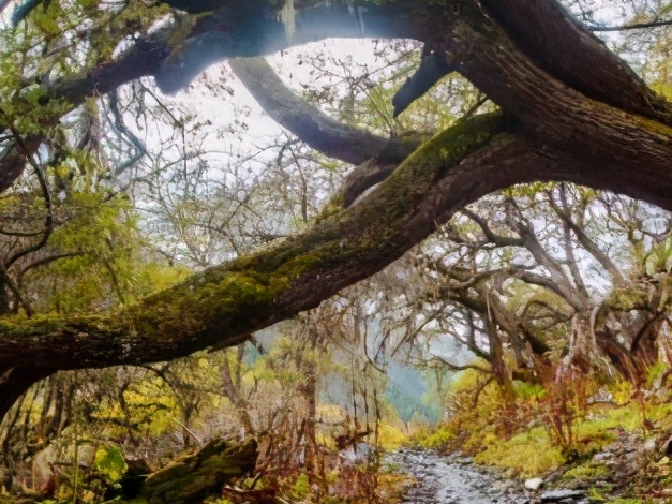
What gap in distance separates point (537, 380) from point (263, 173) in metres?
7.62

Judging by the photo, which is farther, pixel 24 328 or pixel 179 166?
pixel 179 166

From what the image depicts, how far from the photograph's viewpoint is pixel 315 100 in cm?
651

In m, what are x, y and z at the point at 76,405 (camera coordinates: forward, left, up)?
(5.13, 2.03, -1.20)

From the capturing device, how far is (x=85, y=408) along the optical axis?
514cm

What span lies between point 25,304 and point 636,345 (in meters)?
9.19

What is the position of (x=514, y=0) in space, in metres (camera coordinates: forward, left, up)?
(4.60, -1.34, 1.88)

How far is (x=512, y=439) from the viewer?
31.6ft

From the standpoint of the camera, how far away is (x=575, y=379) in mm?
10166

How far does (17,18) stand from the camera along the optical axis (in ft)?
17.1

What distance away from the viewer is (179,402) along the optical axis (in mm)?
6330

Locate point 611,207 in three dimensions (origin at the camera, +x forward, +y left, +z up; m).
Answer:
(8.50, -3.76, 0.62)

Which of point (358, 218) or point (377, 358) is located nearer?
point (358, 218)

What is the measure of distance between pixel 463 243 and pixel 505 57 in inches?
236

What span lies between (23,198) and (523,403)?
350 inches

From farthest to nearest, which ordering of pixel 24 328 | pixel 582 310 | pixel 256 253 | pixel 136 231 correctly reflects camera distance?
pixel 582 310
pixel 136 231
pixel 256 253
pixel 24 328

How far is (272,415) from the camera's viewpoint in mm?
5887

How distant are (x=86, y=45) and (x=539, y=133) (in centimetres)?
383

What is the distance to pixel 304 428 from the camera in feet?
19.6

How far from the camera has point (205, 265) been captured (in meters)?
6.66

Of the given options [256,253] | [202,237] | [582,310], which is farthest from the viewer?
[582,310]

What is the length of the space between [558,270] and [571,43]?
669cm
